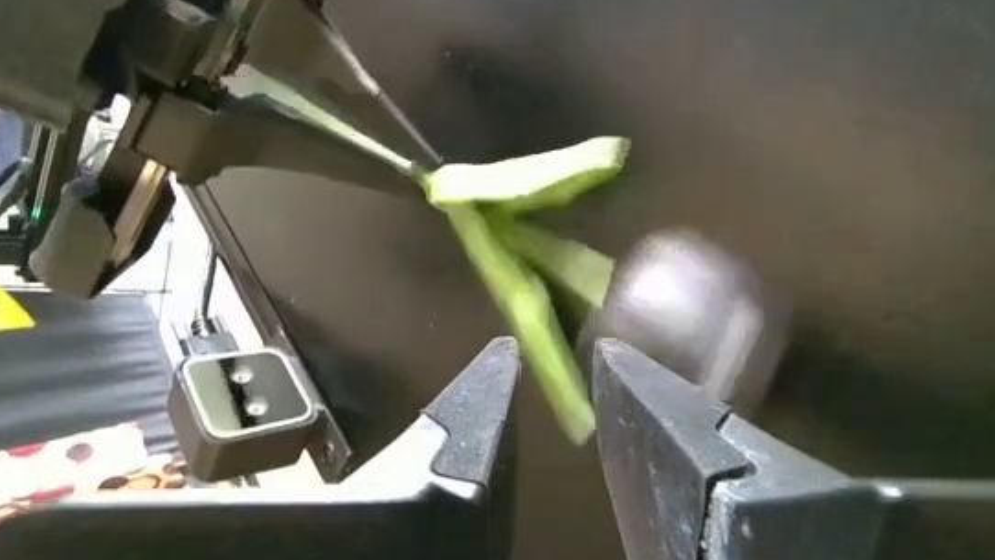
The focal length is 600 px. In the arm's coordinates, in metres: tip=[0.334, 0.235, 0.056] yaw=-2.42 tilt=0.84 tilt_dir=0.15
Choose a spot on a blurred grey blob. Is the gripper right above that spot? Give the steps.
Blurred grey blob: at (683, 305)
Where the gripper would land: (668, 349)
Error right in the picture: about 0.002 m
Error up in the picture: about 0.010 m
Picture right, in the arm's axes = (cos(yaw), sin(yaw)) = (cos(-2.42), sin(-2.42)) = (-0.751, -0.661)
Picture up, in the arm's axes = (-sin(yaw), cos(yaw)) = (0.661, -0.751)
Move = error right * picture right + error up * picture up = 0.002 * (-0.751, -0.661) + 0.010 * (0.661, -0.751) = (0.005, -0.009) m
Target = tip + move = (0.334, 0.235) + (0.005, -0.009) = (0.339, 0.226) m
Distance to move = sqrt(0.005^2 + (-0.009)^2) = 0.010 m
Lined up (within 0.02 m)? 0.010 < 0.02, so yes
